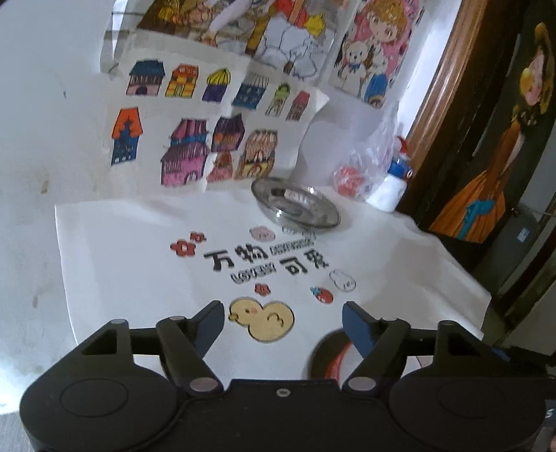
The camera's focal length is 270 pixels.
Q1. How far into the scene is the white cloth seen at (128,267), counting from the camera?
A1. About 0.252 m

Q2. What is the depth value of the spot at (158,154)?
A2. About 0.350 m

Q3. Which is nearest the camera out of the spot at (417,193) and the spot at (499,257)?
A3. The spot at (417,193)

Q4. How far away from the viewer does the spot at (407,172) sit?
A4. About 0.604 m

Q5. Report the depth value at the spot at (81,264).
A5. About 0.226 m

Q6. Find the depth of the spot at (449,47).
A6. About 0.513 m

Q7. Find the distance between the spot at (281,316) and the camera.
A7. About 0.274 m

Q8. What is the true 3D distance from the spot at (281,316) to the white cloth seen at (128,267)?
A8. About 0.173 m

